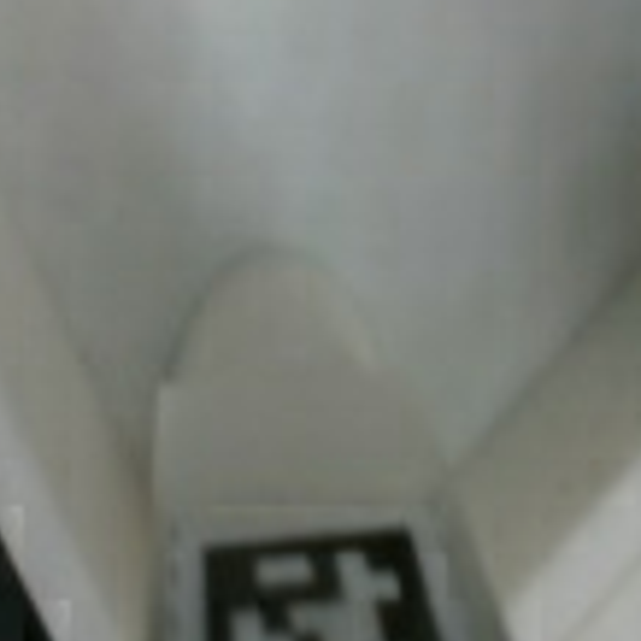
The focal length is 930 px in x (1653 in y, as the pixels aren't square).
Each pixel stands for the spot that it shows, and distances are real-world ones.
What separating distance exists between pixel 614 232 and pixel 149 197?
69 mm

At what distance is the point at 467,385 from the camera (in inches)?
5.62

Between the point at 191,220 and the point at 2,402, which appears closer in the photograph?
the point at 2,402

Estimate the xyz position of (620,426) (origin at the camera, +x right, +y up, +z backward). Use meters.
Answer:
(0.040, -0.008, -0.124)

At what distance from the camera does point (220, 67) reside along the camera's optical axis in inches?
5.17

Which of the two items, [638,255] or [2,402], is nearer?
[2,402]

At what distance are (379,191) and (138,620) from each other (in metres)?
0.048

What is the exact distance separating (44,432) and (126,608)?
0.017 meters

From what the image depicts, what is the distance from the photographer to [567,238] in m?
0.140

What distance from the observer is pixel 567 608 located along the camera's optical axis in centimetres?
12.2

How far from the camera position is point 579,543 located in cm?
12.0

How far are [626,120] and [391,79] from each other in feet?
0.116

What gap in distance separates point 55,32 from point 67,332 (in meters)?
0.025

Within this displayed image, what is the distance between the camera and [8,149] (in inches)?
5.13

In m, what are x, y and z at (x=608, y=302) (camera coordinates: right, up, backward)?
(0.044, 0.002, -0.141)

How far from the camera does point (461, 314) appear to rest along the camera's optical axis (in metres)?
0.141

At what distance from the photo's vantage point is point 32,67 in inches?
5.07

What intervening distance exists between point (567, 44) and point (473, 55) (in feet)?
0.045

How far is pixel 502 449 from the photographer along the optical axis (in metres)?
0.140

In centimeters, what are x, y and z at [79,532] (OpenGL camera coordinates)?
(-3.0, -1.5, -11.5)

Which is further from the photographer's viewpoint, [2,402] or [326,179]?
[326,179]
